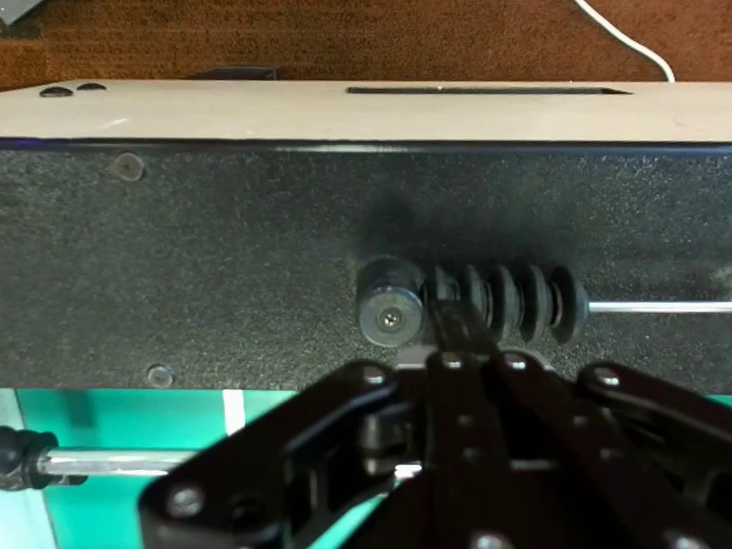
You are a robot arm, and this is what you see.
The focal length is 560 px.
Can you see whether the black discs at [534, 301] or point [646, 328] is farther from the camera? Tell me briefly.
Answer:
It's point [646, 328].
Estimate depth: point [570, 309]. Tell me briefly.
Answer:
It's 21.9 centimeters away.
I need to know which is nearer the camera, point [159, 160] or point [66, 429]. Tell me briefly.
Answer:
point [159, 160]
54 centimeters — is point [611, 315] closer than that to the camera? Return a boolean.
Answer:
True
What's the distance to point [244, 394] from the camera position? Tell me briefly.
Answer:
Point [244, 394] sits about 40.1 centimeters away.
